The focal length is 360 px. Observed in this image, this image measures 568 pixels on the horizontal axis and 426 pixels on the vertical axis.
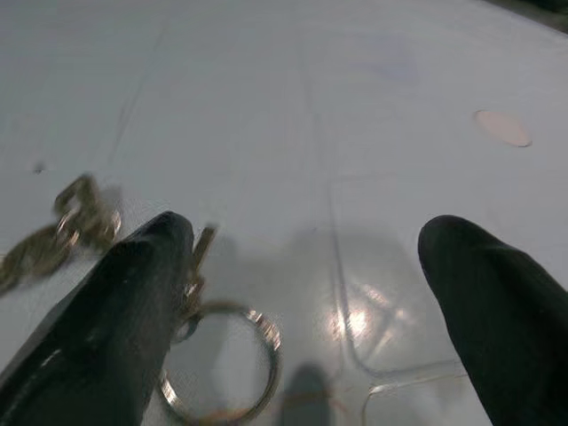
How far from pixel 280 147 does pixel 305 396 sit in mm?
128

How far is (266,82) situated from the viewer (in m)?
0.247

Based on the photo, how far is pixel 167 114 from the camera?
0.201 meters

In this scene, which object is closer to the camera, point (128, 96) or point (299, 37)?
point (128, 96)

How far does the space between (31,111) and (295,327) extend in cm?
16.6

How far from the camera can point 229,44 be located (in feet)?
0.900

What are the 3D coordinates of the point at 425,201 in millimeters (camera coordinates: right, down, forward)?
(78, -4, 199)

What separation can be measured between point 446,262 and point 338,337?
0.195 ft

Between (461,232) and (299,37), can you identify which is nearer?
(461,232)

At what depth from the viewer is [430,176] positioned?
216 mm

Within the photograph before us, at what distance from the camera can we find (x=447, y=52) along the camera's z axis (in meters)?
0.367

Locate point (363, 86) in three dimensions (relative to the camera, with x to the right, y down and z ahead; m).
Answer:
(0.060, -0.093, 0.275)

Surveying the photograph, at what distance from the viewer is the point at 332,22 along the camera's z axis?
1.159 feet

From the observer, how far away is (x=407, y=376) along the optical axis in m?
0.130

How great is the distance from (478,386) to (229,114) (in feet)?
0.592

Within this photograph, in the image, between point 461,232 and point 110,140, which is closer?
point 461,232

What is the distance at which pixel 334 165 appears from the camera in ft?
0.665
